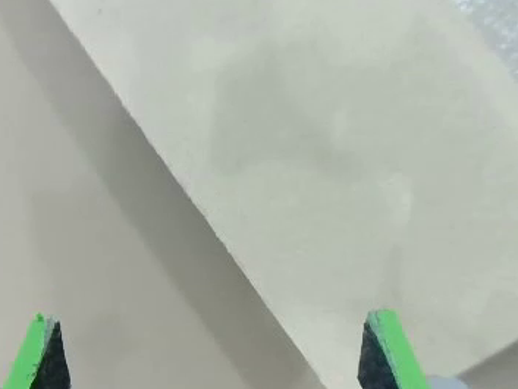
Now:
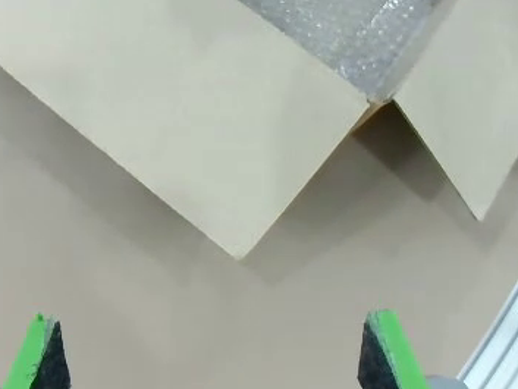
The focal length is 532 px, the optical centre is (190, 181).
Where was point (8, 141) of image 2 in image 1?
[69, 139]
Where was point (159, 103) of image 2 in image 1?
[299, 161]
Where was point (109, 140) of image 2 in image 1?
[206, 193]
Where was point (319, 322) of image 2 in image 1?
out of view
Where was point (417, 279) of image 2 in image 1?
out of view
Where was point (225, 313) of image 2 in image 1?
out of view
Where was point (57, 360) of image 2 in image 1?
on the gripper
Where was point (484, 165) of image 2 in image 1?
out of view
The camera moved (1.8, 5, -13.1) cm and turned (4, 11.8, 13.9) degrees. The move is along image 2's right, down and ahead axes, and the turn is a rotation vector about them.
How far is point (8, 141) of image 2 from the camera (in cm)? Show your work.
Same point in image 1: (69, 139)
Lens distortion: too large to triangulate
Depth by eye ≈ 39.4 cm
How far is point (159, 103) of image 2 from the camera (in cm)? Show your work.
Same point in image 1: (299, 161)
Lens distortion: small
Corrected for the turn = (299, 161) rotated by (-4, -11.8, -13.9) degrees = (186, 186)
Shift in y = 186 - 103 = 83 px
Pixels from centre = 186 - 181 = 5 px
Depth = (focal length · move down - pixels from centre · move ahead) / shift = (532 · 5 - 5 · (-13.1)) / 83 = (2660 - (-65.5)) / 83 = 2725.5 / 83 = 32.8 cm
